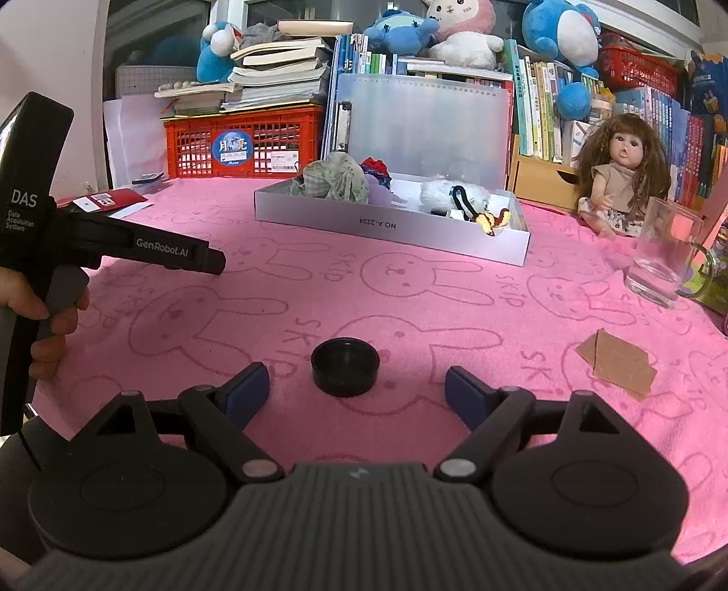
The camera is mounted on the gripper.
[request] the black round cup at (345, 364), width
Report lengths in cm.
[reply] Approximately 3.2 centimetres.
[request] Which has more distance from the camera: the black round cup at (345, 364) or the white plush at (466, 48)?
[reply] The white plush.
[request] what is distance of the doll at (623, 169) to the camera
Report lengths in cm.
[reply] Approximately 42.3 centimetres.
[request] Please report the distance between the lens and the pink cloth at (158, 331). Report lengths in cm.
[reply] Approximately 18.8 centimetres.
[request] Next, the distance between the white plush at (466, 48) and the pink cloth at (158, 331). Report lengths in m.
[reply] Approximately 0.693 metres.
